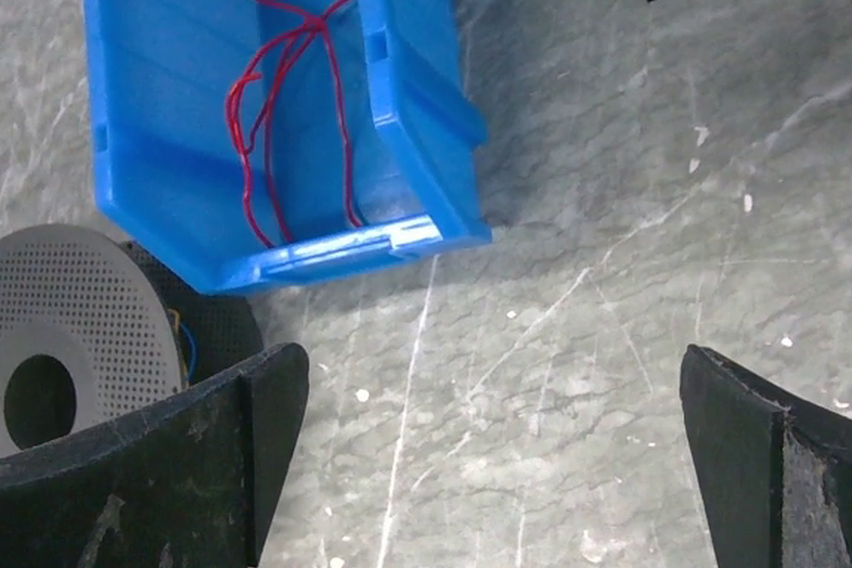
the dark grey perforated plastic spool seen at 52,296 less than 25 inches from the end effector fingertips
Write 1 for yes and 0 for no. 1
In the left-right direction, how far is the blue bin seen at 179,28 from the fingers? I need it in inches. 7.0 inches to the left
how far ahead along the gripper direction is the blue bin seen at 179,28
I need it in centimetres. 24.3 centimetres
